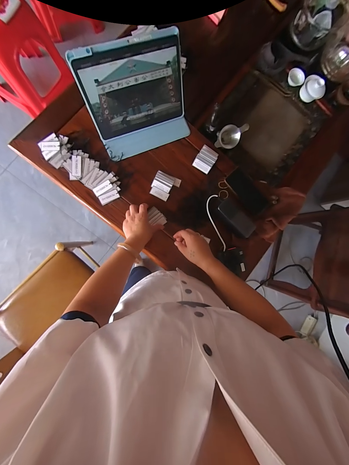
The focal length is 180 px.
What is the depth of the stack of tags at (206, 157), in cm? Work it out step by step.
Edge pixels: (212, 149), (198, 170)
Physical span across the line of sight ≈ 8.0 cm
Span in the image = √((212 - 198)² + (170 - 149)²) = 25 px
Distance = focal length · physical span / span in the image = 180 · 8.0 / 25 = 57.6 cm
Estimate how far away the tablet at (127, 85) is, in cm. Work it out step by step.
Edge pixels: (115, 39), (141, 153)
Physical span across the line of sight ≈ 32.4 cm
Span in the image = √((141 - 115)² + (153 - 39)²) = 117 px
Distance = focal length · physical span / span in the image = 180 · 32.4 / 117 = 49.8 cm
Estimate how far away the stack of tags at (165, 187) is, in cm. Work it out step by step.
Edge pixels: (170, 175), (159, 198)
Physical span across the line of sight ≈ 8.1 cm
Span in the image = √((170 - 159)² + (198 - 175)²) = 25 px
Distance = focal length · physical span / span in the image = 180 · 8.1 / 25 = 58.3 cm
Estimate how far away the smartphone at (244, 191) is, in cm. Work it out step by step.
Edge pixels: (231, 172), (263, 211)
Physical span across the line of sight ≈ 17.0 cm
Span in the image = √((263 - 231)² + (211 - 172)²) = 50 px
Distance = focal length · physical span / span in the image = 180 · 17.0 / 50 = 61.2 cm
